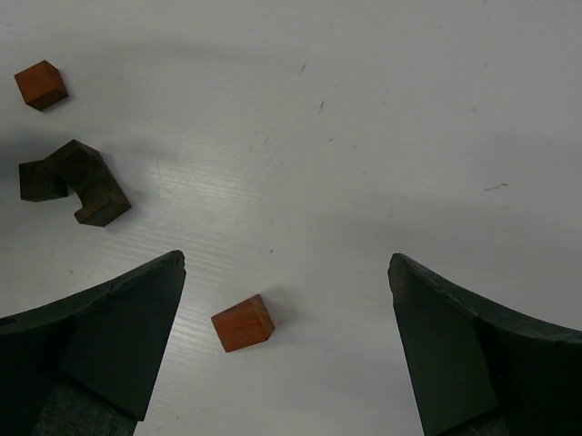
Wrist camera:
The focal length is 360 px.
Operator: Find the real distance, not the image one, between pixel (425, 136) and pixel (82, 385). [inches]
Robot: 10.6 in
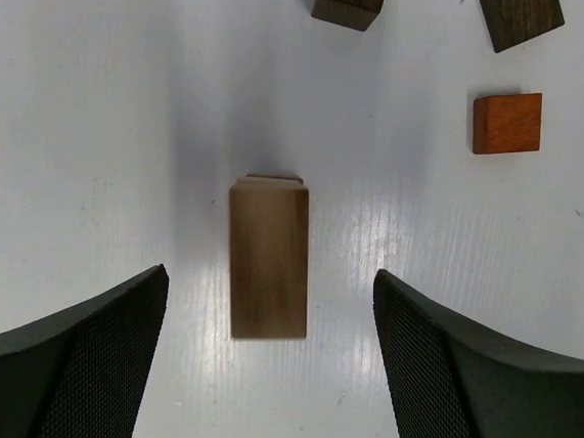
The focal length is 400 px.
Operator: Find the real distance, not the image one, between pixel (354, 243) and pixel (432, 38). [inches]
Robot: 4.6 in
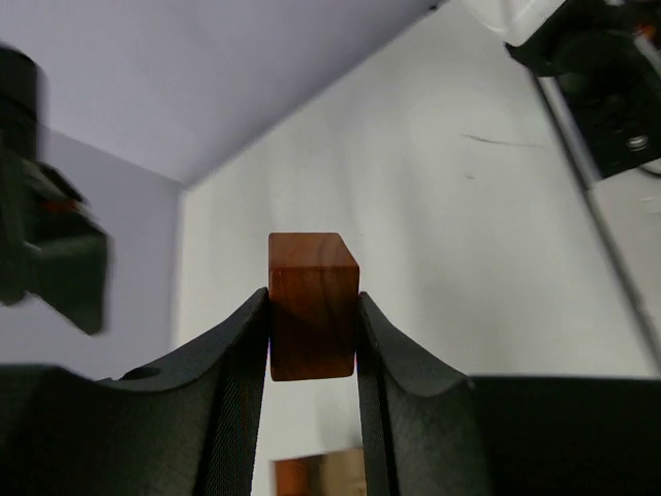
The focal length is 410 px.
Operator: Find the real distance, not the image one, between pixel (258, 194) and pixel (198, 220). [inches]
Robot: 7.4 in
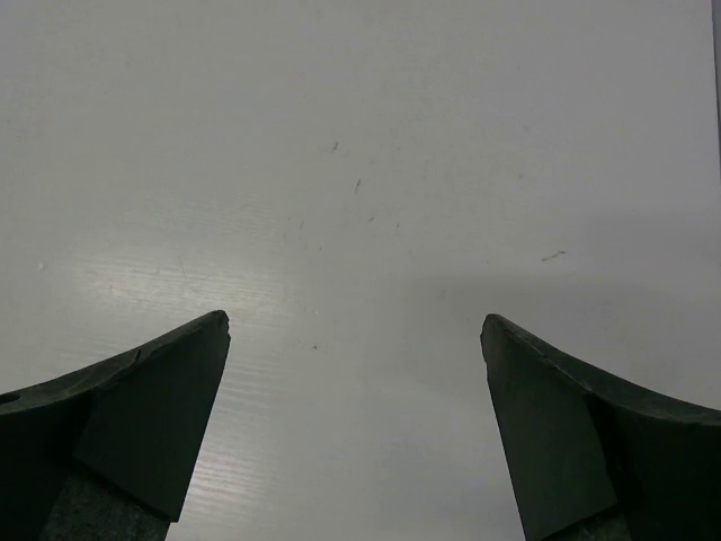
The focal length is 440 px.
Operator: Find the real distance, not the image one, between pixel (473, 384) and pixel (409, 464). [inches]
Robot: 2.6 in
